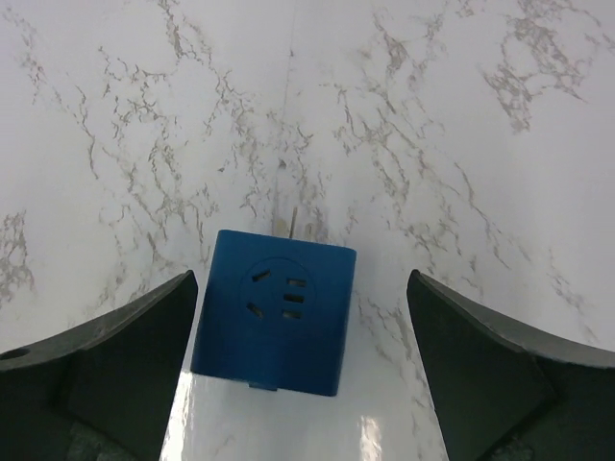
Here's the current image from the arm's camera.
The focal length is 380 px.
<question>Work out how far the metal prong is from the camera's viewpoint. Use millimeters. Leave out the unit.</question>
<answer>221</answer>
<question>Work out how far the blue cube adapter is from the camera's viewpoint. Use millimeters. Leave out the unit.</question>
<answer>148</answer>
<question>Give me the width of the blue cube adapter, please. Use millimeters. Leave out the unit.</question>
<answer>57</answer>
